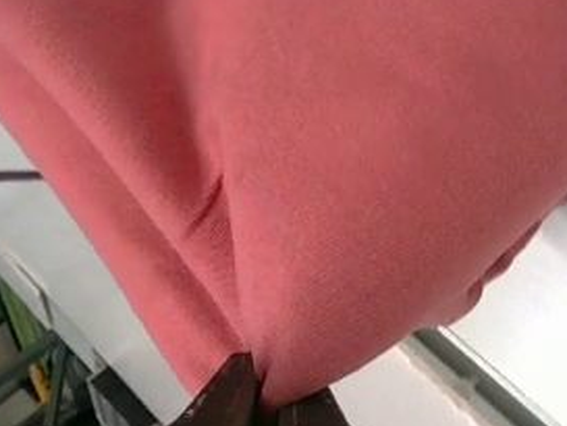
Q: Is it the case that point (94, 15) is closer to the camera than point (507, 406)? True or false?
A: True.
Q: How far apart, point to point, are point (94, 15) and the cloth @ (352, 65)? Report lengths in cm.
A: 6.0 cm.
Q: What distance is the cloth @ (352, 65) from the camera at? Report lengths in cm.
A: 15.9 cm.
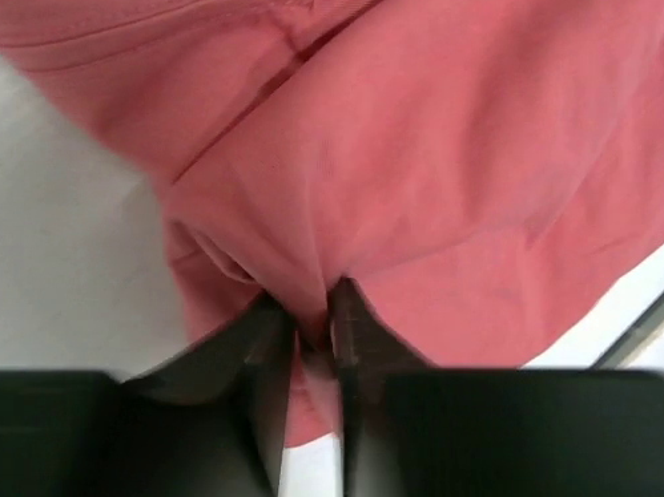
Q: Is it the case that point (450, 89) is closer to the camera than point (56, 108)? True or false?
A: False.
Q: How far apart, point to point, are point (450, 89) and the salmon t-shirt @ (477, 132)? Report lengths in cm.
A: 1.8 cm.
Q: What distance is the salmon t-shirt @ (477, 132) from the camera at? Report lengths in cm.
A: 17.6 cm.
